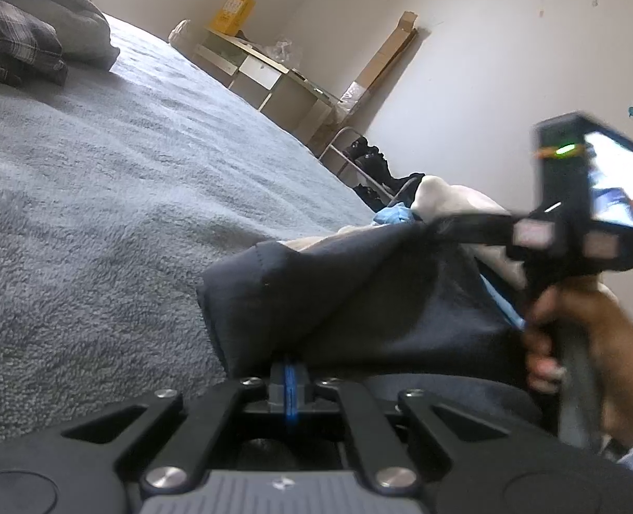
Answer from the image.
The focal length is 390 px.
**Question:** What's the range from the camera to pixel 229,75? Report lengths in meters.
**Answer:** 1.77

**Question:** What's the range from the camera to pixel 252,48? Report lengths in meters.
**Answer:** 1.69

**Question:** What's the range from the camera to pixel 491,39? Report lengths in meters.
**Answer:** 1.59

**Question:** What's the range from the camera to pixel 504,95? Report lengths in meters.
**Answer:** 1.56

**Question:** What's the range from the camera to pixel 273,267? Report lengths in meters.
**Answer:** 0.13

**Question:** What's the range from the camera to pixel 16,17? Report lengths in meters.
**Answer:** 0.17

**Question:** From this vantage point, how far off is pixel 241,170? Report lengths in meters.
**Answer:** 0.33

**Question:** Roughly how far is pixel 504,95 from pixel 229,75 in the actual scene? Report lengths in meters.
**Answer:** 1.33

